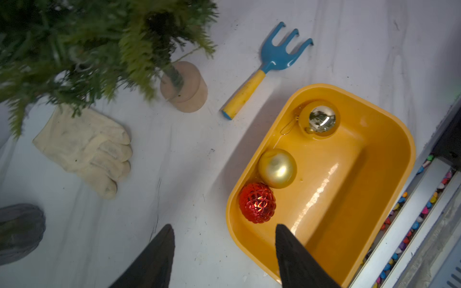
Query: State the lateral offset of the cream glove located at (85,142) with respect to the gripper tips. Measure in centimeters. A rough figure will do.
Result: 31 cm left
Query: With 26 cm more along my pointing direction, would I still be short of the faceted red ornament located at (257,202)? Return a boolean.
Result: false
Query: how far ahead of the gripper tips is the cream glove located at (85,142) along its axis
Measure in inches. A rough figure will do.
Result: 10 in
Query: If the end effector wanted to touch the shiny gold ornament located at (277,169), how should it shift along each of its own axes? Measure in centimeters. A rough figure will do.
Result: 7 cm right, 5 cm down and 13 cm forward
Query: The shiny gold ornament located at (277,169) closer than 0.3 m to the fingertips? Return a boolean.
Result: true
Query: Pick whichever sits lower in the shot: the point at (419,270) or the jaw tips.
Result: the point at (419,270)
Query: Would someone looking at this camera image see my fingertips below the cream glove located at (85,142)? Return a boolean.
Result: true
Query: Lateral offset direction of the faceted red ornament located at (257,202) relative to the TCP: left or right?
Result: right
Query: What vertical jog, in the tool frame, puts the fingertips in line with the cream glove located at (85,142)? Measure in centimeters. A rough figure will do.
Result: 7 cm down
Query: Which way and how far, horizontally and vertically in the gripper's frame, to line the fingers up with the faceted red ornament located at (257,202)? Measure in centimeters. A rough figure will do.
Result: 4 cm right and 9 cm down
